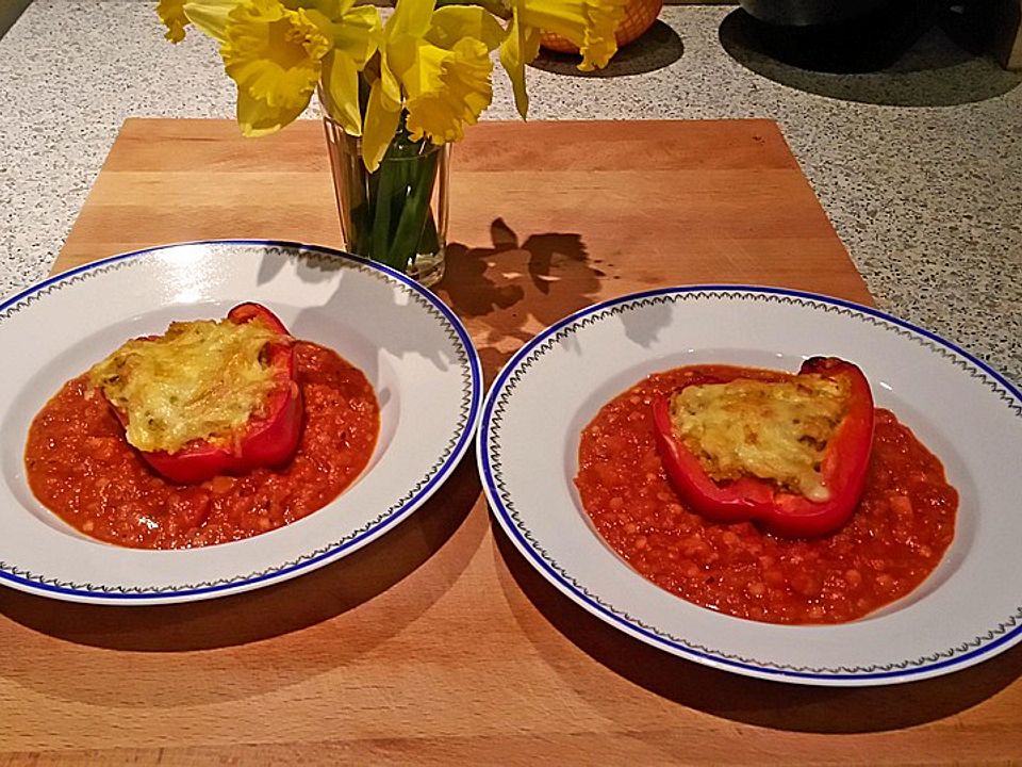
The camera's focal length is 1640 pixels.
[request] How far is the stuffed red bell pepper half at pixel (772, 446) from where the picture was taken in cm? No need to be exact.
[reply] 68
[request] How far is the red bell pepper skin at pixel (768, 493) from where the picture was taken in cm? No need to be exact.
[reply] 67
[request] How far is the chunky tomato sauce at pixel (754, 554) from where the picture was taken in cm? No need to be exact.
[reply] 66
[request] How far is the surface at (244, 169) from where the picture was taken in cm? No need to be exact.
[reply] 94
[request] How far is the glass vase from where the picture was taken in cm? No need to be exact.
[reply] 78
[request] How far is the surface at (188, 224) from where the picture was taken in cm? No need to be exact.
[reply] 89
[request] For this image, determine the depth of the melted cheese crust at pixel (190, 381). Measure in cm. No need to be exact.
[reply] 70
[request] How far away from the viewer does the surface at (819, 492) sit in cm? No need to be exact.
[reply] 66
